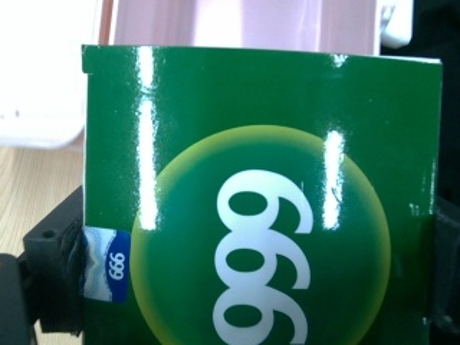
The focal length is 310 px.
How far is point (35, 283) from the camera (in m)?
0.07
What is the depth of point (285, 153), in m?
0.07
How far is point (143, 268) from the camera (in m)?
0.07
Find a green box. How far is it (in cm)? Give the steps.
Location: (263, 148)
Edge pixels: (86, 194), (434, 196)
Size in pixels = √((434 − 86)² + (196 − 194)²) = 348 px
Actual size ≈ 7.9 cm
Distance = focal length × actual size / size in pixels = 310 × 7.9 / 348 = 7.0 cm
